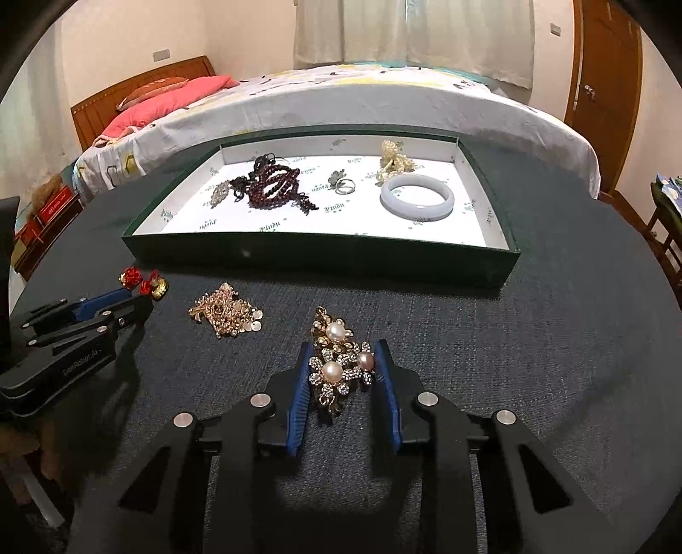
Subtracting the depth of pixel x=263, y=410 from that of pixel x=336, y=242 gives 0.081m.
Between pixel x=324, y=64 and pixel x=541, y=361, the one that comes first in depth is pixel x=541, y=361.
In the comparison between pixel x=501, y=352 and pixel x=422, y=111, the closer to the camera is pixel x=501, y=352.
